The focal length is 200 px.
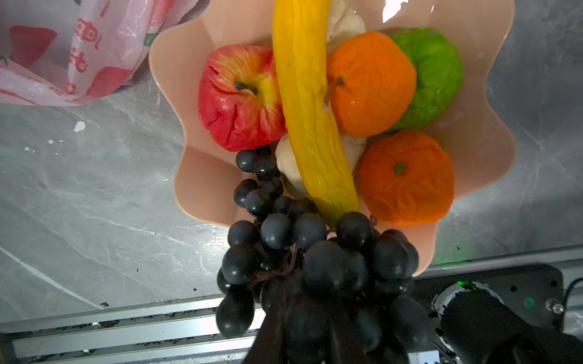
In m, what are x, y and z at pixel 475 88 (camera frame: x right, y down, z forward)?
(0.124, -0.060, 0.148)

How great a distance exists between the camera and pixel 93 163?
0.215m

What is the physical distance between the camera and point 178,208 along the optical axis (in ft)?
0.718

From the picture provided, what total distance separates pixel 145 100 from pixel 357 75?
21.6 centimetres

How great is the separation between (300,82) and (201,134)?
99mm

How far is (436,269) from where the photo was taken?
0.217 m

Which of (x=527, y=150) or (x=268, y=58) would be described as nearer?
(x=268, y=58)

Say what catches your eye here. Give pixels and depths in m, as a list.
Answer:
- peach scalloped dish (202, 189): 0.159 m
- green fruit (432, 75): 0.127 m
- yellow banana (309, 104): 0.110 m
- red apple (240, 98): 0.122 m

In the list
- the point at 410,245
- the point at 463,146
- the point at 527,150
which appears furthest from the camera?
the point at 527,150

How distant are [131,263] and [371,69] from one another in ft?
0.966

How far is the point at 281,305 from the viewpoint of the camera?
77 millimetres

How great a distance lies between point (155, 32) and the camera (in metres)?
0.175

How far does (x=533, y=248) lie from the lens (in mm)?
215

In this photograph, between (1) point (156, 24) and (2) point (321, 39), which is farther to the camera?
(1) point (156, 24)

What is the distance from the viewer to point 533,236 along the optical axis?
0.700 ft

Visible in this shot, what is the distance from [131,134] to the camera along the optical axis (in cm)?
21.1

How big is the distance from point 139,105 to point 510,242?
0.410 m

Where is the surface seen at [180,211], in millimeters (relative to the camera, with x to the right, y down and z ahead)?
(-133, 36, 219)
